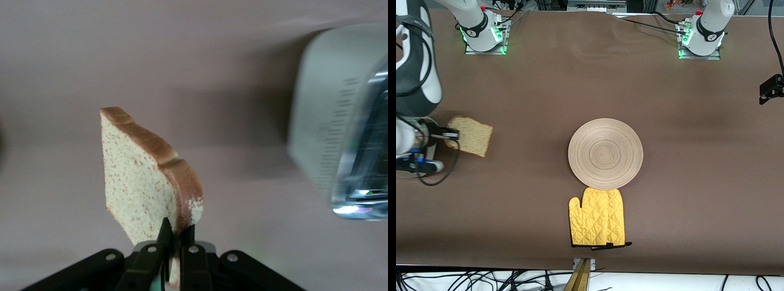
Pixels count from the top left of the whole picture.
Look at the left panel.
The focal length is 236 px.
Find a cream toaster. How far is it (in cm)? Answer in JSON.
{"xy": [339, 139], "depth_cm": 29.6}
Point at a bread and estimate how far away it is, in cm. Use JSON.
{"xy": [136, 175], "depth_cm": 16.0}
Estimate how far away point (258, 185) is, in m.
0.527
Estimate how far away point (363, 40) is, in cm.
27.7
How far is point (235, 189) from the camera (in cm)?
53.0
